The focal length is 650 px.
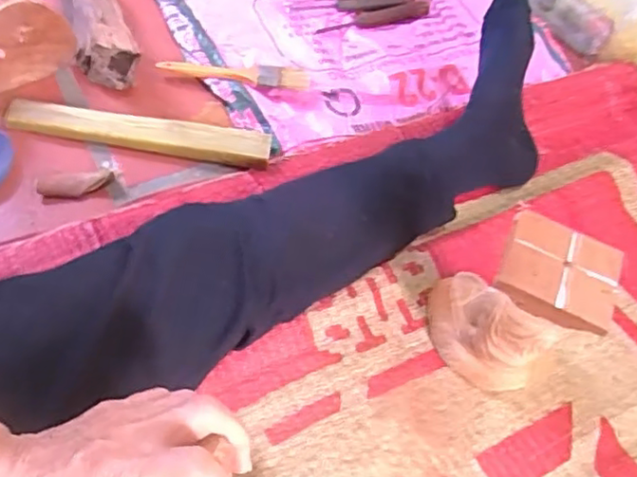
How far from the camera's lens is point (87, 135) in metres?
0.666

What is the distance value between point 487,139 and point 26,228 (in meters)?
0.472

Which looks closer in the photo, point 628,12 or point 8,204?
point 8,204

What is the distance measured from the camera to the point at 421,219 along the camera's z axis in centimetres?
61.4

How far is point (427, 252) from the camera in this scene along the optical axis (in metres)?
0.652

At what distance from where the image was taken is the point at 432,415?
57.4cm

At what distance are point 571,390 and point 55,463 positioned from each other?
459 millimetres

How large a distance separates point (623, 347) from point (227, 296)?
390 millimetres

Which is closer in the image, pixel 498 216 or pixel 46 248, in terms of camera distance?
pixel 46 248

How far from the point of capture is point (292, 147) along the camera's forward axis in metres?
0.707

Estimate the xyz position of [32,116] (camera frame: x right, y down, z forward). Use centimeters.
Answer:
(-30.5, -13.0, 65.7)

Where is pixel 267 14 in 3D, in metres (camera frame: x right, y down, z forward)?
(-0.068, -0.293, 0.827)

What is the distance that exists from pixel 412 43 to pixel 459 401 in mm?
467

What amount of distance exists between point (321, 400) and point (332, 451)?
43mm

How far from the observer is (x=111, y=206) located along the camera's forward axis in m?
0.628

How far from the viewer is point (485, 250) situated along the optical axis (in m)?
0.661

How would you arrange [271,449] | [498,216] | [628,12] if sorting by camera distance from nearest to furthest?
[271,449] < [498,216] < [628,12]

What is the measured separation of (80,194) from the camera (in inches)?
24.79

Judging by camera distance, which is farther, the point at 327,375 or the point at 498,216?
the point at 498,216

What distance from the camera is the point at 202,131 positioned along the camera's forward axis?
684 millimetres

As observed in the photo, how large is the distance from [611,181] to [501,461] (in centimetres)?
35.2

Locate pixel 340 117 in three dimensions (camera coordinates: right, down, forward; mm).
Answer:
(24, -142, 751)

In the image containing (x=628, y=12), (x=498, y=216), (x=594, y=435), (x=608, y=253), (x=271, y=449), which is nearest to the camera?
(x=608, y=253)
